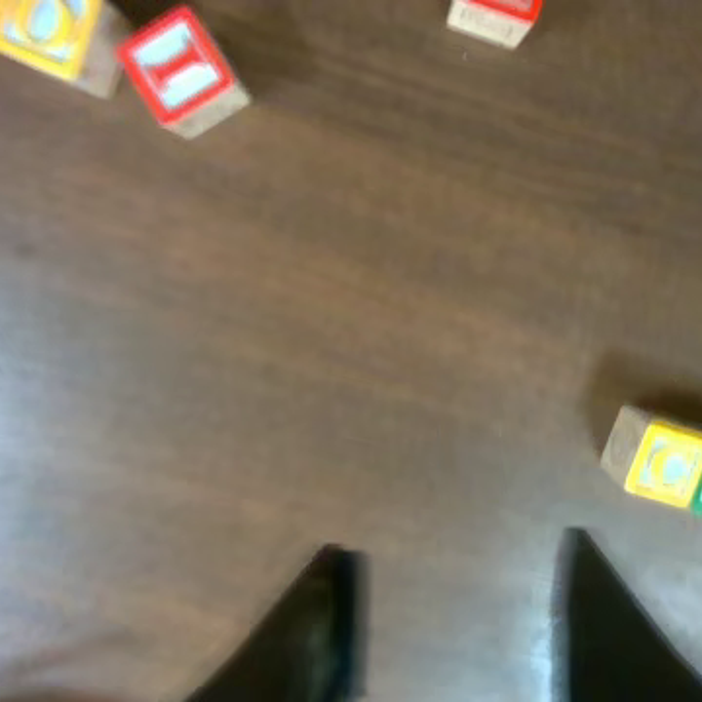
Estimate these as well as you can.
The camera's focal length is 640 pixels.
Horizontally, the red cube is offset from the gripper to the left.
